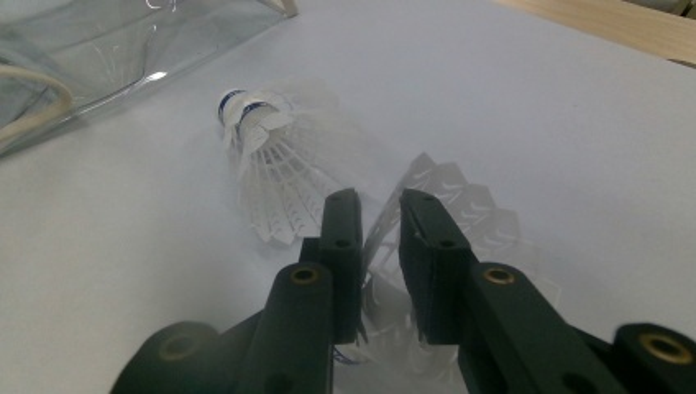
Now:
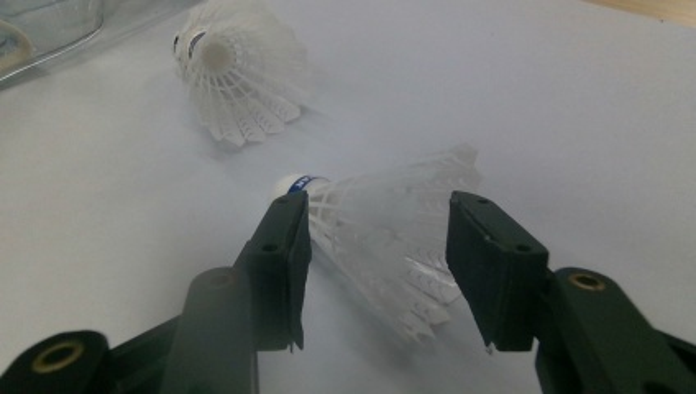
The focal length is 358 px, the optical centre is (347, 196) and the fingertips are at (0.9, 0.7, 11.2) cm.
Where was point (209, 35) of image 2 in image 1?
[263, 107]
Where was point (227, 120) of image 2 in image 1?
[275, 209]
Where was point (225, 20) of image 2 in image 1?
[283, 93]
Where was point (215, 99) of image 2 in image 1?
[263, 181]
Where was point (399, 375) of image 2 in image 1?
out of view
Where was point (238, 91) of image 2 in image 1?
[288, 169]
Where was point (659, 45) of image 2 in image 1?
out of view
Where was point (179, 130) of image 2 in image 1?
[222, 212]
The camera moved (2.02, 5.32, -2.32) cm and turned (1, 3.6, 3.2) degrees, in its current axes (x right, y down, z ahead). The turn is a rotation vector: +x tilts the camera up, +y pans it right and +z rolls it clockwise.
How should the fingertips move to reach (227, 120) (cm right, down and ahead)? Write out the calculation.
Same point in image 1: (275, 209)
Lens distortion: small
Without the rotation = (275, 209) rotated by (-1, -3.6, -3.2) degrees = (252, 220)
Parallax in y = 220 - 120 = 100 px
Pixels from centre = 220 - 196 = 24 px
Depth = (focal length × move down - pixels from centre × move ahead) / parallax = (358 × 5.32 - 24 × (-2.32)) / 100 = (1904.56 - (-55.68)) / 100 = 1960.24 / 100 = 19.6 cm
Right of the camera = (x - centre x) × depth / focal length = (227 - 347) × 19.6 / 358 = -6.6 cm
Down from the camera = (y - centre y) × depth / focal length = (120 - 196) × 19.6 / 358 = -4.2 cm
From the fingertips = (right, down, depth) - fingertips = (-6.6, -4.2, 19.6) - (0.9, 0.7, 11.2) = (-7.5, -4.9, 8.4) cm
Between the fingers? no
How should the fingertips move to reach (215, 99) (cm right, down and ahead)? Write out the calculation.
Same point in image 1: (263, 181)
Lens distortion: small
Without the rotation = (263, 181) rotated by (-1, -3.6, -3.2) degrees = (238, 192)
Parallax in y = 192 - 99 = 93 px
Pixels from centre = 192 - 196 = -4 px
Depth = (focal length × move down - pixels from centre × move ahead) / parallax = (358 × 5.32 - (-4) × (-2.32)) / 93 = (1904.56 - 9.28) / 93 = 1895.28 / 93 = 20.4 cm
Right of the camera = (x - centre x) × depth / focal length = (215 - 347) × 20.4 / 358 = -7.5 cm
Down from the camera = (y - centre y) × depth / focal length = (99 - 196) × 20.4 / 358 = -5.5 cm
From the fingertips = (right, down, depth) - fingertips = (-7.5, -5.5, 20.4) - (0.9, 0.7, 11.2) = (-8.4, -6.2, 9.2) cm
Between the fingers? no
